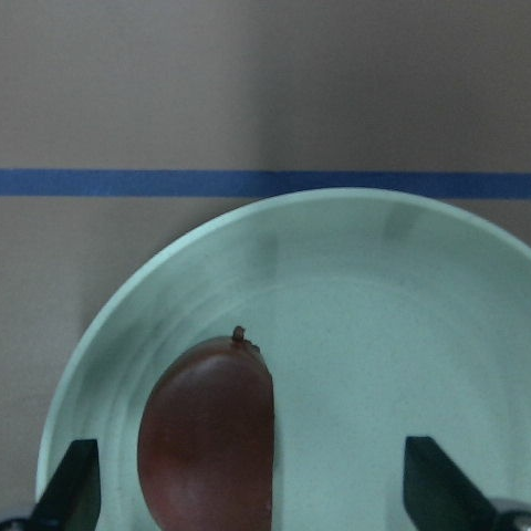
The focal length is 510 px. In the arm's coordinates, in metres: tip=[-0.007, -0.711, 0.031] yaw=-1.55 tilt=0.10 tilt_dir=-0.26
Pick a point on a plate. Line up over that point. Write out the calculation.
Plate: pixel (401, 318)
Going straight down, the gripper lands at: (248, 450)
Offset right in the image: about 0.059 m
Offset up in the image: about 0.039 m
Image right, in the arm's axes = (cos(yaw), sin(yaw)) = (cos(-1.55), sin(-1.55)) = (0.021, -1.000)
Image up, in the arm's axes = (-sin(yaw), cos(yaw)) = (1.000, 0.021)
Move = offset right * image right + offset up * image up = 0.059 * (0.021, -1.000) + 0.039 * (1.000, 0.021) = (0.040, -0.058) m
Goal = tip + move = (-0.007, -0.711) + (0.040, -0.058) = (0.033, -0.769) m
Distance to move = sqrt(0.040^2 + (-0.058)^2) = 0.070 m
Lined up before the move (within 0.02 m)? 0.070 >= 0.02, so no
